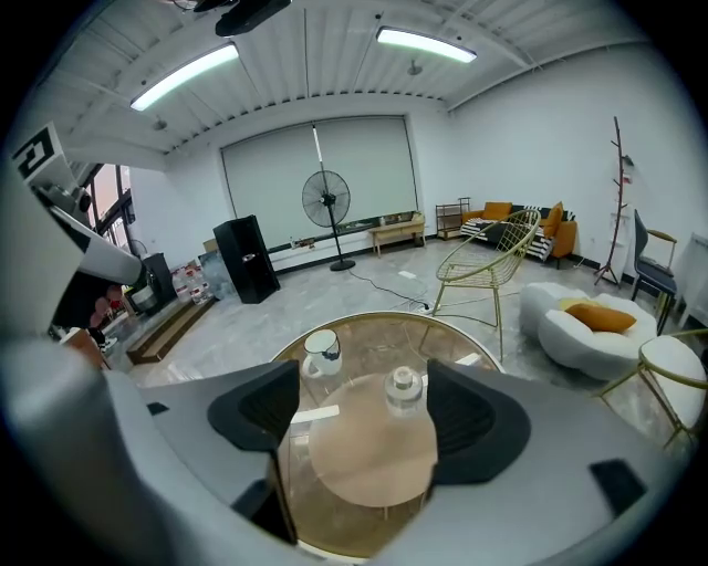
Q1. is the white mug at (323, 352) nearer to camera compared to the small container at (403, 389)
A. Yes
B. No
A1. B

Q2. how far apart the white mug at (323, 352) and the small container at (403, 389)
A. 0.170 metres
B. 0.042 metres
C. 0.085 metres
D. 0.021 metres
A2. A

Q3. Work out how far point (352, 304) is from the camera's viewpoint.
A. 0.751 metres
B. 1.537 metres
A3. B

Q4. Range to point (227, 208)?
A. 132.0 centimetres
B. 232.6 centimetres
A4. B

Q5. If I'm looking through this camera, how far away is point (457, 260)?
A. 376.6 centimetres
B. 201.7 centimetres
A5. B

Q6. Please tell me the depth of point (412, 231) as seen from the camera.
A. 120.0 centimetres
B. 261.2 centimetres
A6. B

